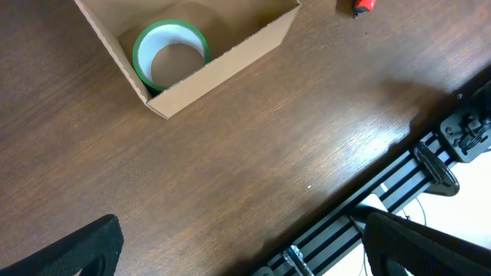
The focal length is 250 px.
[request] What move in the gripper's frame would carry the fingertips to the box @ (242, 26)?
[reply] Left 0.5 centimetres, up 6.0 centimetres and forward 31.9 centimetres
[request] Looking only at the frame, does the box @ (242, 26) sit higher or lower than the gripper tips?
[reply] Higher
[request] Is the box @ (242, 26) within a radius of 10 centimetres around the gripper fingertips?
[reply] No
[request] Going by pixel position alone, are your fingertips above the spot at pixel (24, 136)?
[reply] No
